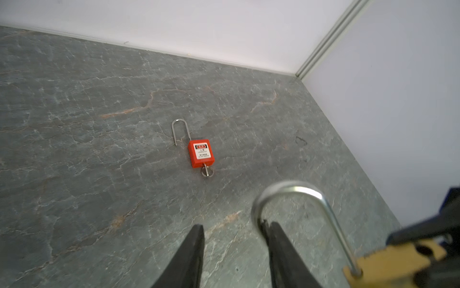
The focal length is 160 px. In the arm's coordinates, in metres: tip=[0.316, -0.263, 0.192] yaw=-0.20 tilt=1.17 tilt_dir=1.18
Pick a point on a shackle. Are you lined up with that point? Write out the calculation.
Shackle: pixel (176, 120)
Spot straight below the gripper: (231, 235)
Gap right in the image ≈ -0.047 m
Gap up in the image ≈ 0.219 m
Image right, in the arm's axes = (cos(yaw), sin(yaw)) = (cos(-0.20), sin(-0.20)) = (0.980, -0.199)
Image up, in the arm's axes = (-sin(yaw), cos(yaw)) = (0.199, 0.980)
Move = gap right · image right + gap up · image up = -0.047 · (0.980, -0.199) + 0.219 · (0.199, 0.980) = (-0.002, 0.224) m
Goal = tip + move = (0.316, -0.263) + (-0.002, 0.224) = (0.314, -0.039) m
Length of the move = √((-0.002)² + 0.224²) = 0.224 m
Lined up (within 0.02 m)? 0.224 ≥ 0.02, so no
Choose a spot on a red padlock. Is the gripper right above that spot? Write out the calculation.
Red padlock: pixel (200, 151)
Spot straight below the gripper: (231, 235)
Gap right in the image ≈ 0.006 m, after correcting for the viewing angle (in raw pixels, the point is left of the landing spot)
Gap up in the image ≈ 0.152 m
Image right, in the arm's axes = (cos(yaw), sin(yaw)) = (cos(-0.20), sin(-0.20)) = (0.980, -0.199)
Image up, in the arm's axes = (-sin(yaw), cos(yaw)) = (0.199, 0.980)
Move = gap right · image right + gap up · image up = 0.006 · (0.980, -0.199) + 0.152 · (0.199, 0.980) = (0.036, 0.148) m
Goal = tip + move = (0.316, -0.263) + (0.036, 0.148) = (0.352, -0.115) m
Length of the move = √(0.036² + 0.148²) = 0.152 m
Lined up (within 0.02 m)? 0.152 ≥ 0.02, so no
